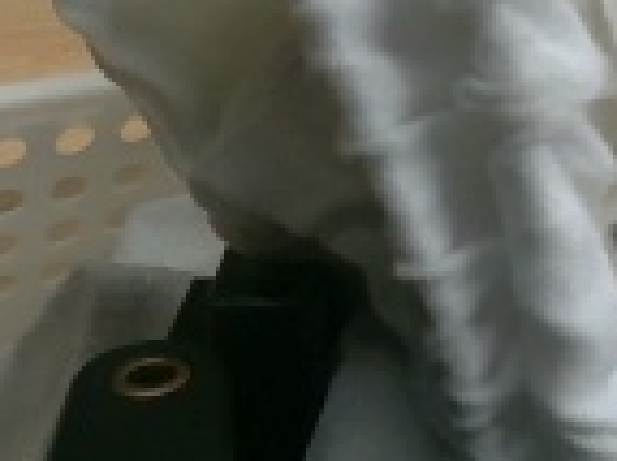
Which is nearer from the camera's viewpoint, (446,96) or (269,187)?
(446,96)

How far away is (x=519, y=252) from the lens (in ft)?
0.204

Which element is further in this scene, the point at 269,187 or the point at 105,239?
the point at 105,239

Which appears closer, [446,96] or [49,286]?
[446,96]

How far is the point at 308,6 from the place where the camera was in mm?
66

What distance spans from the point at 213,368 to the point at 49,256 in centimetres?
16.7

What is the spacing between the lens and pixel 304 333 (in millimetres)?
81

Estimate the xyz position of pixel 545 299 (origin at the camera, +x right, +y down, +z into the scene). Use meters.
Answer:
(0.016, 0.005, 0.061)

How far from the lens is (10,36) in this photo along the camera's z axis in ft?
1.043

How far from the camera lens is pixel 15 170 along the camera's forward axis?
0.208m

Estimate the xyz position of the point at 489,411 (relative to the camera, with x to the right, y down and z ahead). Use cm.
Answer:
(1.3, 1.3, 6.7)

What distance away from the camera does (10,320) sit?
24.2cm

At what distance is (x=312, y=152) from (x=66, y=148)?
0.140 m

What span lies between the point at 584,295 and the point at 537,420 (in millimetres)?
11

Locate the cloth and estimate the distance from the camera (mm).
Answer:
(506, 178), 62 mm

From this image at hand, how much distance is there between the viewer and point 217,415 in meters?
0.070

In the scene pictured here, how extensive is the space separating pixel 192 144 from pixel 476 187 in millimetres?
37

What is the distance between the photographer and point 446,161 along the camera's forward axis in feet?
0.213
